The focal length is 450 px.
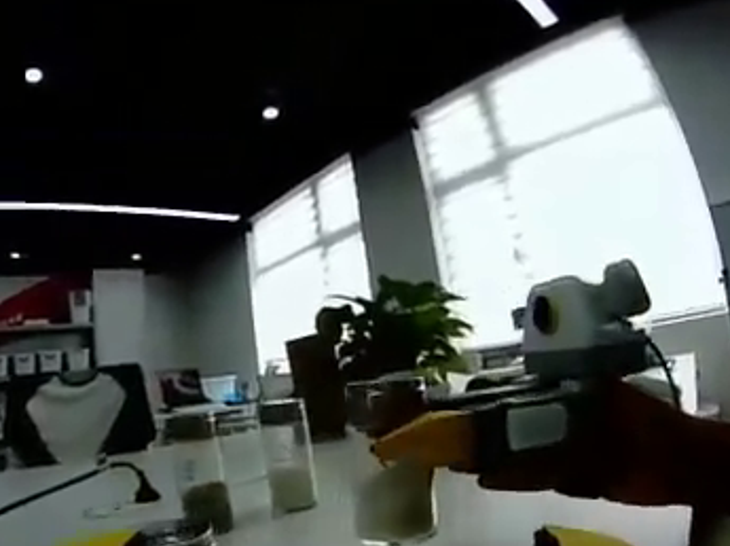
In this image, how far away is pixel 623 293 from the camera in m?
0.23

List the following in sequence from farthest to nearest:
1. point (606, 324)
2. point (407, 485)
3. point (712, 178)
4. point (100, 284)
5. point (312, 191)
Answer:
point (100, 284)
point (312, 191)
point (712, 178)
point (606, 324)
point (407, 485)

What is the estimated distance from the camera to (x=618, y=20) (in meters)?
2.02

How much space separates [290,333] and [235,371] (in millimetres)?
1059

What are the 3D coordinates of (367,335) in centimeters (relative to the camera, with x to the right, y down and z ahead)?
(0.5, 14.8, 105.3)

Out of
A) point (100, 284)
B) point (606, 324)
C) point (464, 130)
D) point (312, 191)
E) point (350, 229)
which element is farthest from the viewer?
point (100, 284)

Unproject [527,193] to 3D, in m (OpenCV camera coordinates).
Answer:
(0.965, -0.494, 2.508)

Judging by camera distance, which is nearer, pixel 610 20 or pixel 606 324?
pixel 606 324

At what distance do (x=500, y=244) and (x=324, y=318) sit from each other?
1.80m

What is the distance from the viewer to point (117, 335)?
4601mm

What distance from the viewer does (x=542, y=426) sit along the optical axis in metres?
0.19

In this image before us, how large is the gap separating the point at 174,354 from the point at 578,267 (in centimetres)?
457.6

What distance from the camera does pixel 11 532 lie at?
0.32 meters

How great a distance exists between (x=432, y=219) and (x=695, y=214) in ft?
5.50

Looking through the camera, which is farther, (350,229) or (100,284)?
(100,284)

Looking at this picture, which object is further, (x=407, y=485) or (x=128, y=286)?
(x=128, y=286)

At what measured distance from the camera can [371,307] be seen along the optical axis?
106.9 centimetres

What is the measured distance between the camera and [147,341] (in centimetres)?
483.6

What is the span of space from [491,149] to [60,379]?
2605 mm

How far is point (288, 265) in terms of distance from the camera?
13.603 feet

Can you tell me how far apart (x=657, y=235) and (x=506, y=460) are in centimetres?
227.5

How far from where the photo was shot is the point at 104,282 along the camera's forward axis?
474.3 cm

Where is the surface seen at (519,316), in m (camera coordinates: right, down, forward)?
(0.667, 0.172, 1.834)
